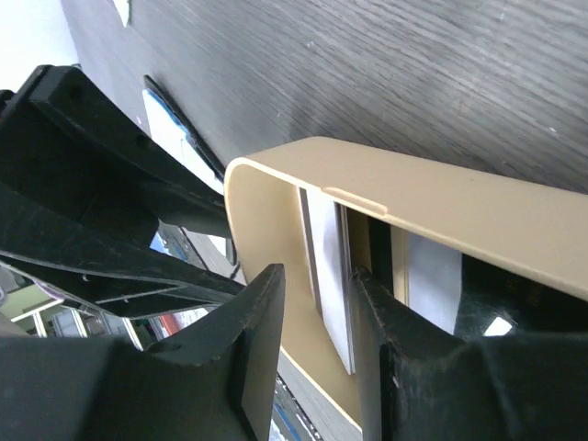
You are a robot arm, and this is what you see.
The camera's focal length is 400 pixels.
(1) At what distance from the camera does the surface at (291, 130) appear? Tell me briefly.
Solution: Relative to the camera, the surface at (291, 130) sits at a depth of 19.8 cm.
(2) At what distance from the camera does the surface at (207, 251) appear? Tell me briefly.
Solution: Relative to the camera, the surface at (207, 251) sits at a depth of 44.3 cm.
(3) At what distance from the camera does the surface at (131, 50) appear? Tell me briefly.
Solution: Relative to the camera, the surface at (131, 50) sits at a depth of 39.5 cm.
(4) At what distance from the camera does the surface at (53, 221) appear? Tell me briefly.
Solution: Relative to the camera, the surface at (53, 221) sits at a depth of 15.7 cm.
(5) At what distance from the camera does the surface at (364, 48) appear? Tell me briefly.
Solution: Relative to the camera, the surface at (364, 48) sits at a depth of 13.7 cm.
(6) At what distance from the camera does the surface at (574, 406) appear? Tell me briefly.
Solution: Relative to the camera, the surface at (574, 406) sits at a depth of 2.9 cm.
